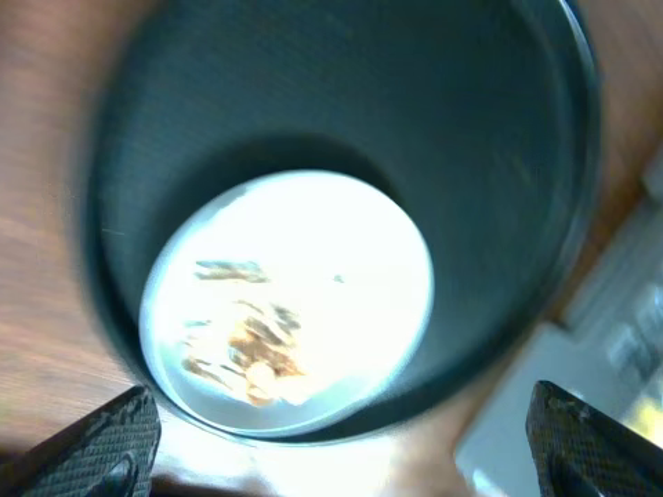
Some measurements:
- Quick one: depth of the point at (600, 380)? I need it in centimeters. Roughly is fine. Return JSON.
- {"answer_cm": 38}
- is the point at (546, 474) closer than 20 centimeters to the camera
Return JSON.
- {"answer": true}
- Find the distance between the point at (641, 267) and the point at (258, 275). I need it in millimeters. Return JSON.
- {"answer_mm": 344}
